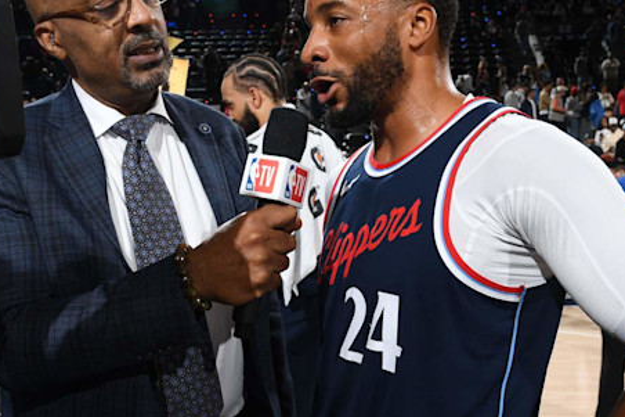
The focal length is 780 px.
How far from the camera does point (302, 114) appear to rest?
1.48 meters

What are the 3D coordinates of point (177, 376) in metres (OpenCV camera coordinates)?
(-0.27, 0.33, 1.52)

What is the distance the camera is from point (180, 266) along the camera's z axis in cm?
133

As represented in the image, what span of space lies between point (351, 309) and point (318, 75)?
1.69 feet

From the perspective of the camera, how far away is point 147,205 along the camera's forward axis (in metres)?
1.62

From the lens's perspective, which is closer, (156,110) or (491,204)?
(491,204)

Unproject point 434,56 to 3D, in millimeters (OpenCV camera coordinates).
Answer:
(259, -320, 1664)

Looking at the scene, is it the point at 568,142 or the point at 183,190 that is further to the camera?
the point at 183,190

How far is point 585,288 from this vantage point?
1.19 meters

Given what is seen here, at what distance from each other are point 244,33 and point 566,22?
8883mm

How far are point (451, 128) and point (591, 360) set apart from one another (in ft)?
19.0

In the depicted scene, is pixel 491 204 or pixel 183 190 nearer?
pixel 491 204

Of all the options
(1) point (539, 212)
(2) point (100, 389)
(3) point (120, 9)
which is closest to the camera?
(1) point (539, 212)

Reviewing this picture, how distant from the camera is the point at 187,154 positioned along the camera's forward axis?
180 centimetres

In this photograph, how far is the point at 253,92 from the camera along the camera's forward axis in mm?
4466

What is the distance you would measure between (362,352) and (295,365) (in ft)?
7.89

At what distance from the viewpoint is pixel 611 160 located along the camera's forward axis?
10446 mm

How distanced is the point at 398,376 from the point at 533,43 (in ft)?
58.5

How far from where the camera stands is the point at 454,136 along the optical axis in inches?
57.3

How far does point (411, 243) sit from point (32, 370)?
2.35 feet

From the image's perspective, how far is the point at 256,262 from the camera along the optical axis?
125cm

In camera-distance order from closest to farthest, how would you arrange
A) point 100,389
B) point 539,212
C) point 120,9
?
point 539,212 → point 100,389 → point 120,9

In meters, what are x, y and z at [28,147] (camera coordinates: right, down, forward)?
(-0.58, -0.12, 1.59)
